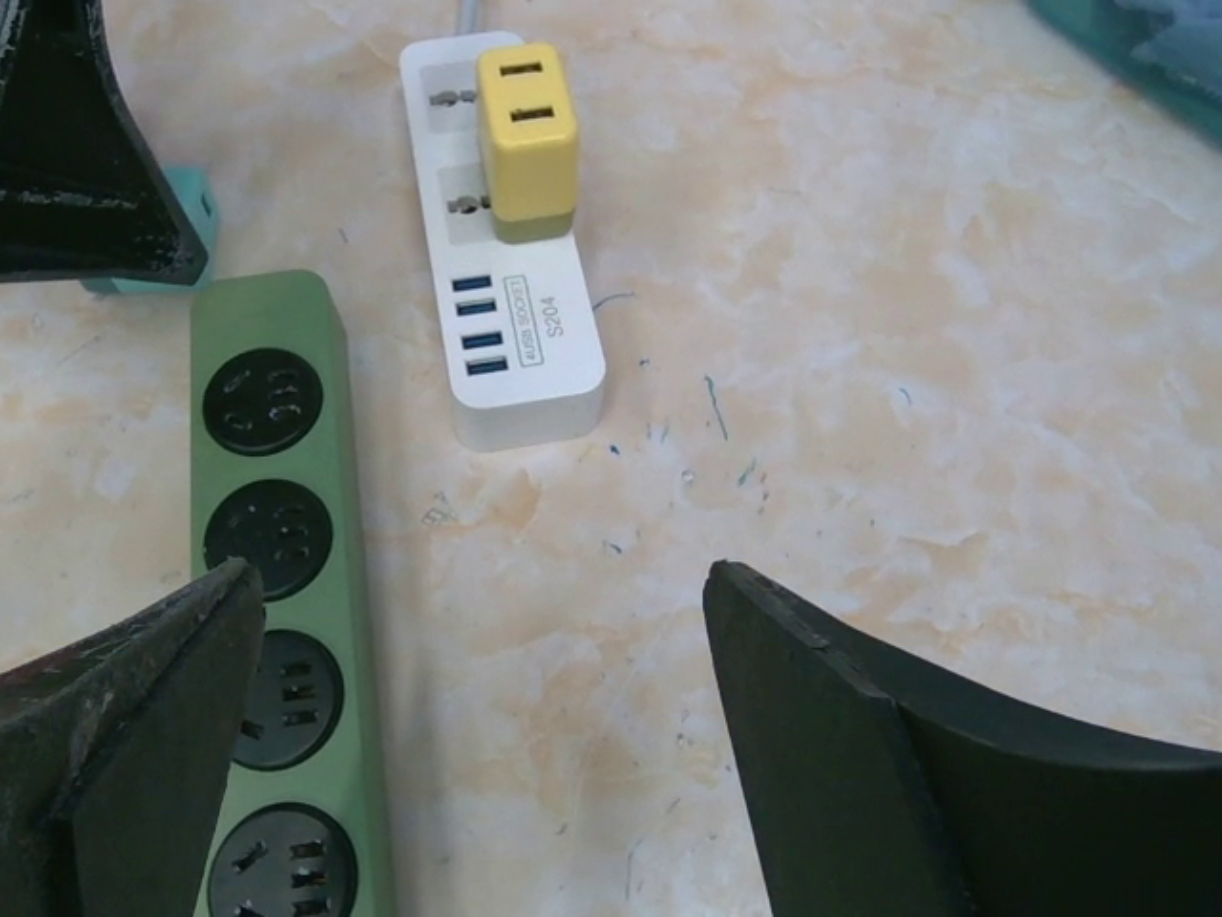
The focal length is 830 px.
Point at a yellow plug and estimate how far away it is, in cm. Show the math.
Pixel: (526, 104)
Edge pixels: (479, 144), (577, 140)
Apparent size = √((577 - 479)² + (144 - 140)²) = 98 px
Physical size ≈ 2.8 cm
Distance = focal length · physical size / apparent size = 830 · 2.8 / 98 = 23.7 cm
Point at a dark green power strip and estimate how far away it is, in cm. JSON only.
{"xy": [300, 864], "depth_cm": 20.2}
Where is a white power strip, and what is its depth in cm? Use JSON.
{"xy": [526, 362], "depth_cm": 25.6}
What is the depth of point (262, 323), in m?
0.265
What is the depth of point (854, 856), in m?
0.090
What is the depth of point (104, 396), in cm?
28.8
